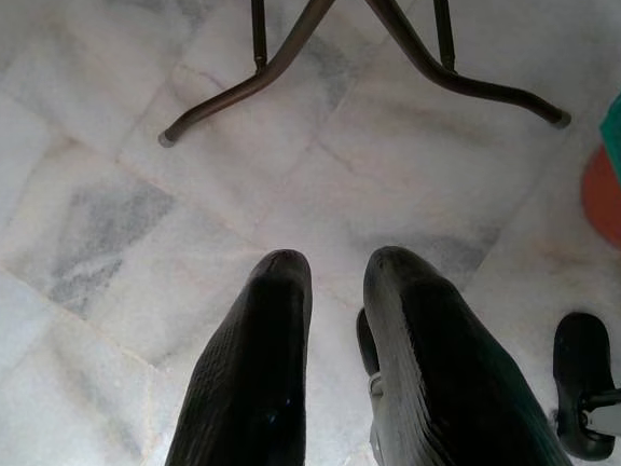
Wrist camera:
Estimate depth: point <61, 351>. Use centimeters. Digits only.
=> 67.2
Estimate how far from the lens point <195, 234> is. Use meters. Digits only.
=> 0.674
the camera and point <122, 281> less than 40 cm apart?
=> no
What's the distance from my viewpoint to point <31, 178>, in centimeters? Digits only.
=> 72.2
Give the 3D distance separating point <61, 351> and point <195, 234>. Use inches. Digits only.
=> 10.8
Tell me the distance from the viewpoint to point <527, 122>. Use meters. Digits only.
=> 0.649
